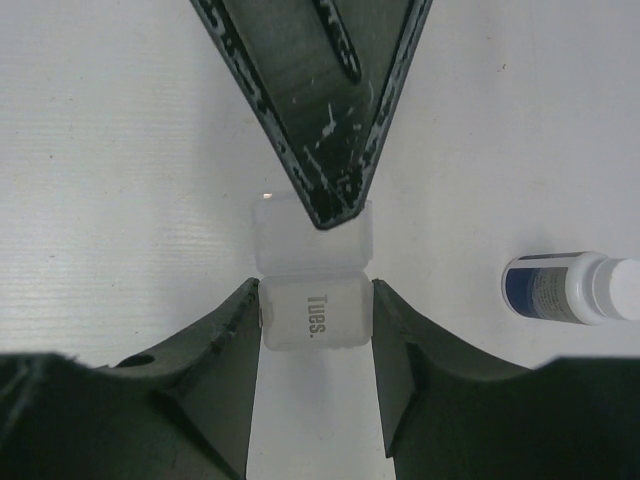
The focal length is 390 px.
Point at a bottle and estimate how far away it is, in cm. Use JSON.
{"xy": [583, 287], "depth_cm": 25.0}
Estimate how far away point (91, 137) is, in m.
0.240
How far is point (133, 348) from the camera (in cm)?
23.7
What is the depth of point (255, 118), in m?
0.271
